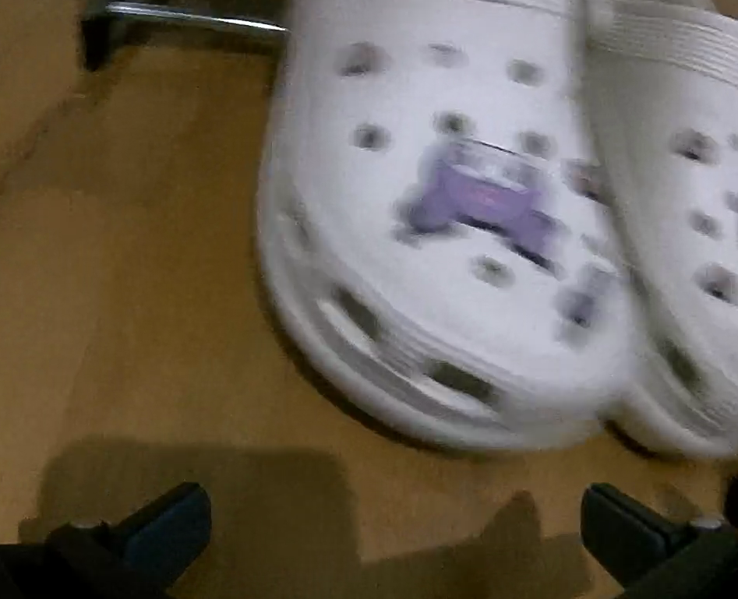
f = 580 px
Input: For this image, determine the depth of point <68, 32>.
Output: About 273 millimeters
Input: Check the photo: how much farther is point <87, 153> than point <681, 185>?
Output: About 60 millimeters
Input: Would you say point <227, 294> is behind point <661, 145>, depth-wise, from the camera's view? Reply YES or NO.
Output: YES
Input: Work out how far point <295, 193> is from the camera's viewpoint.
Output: About 152 millimeters
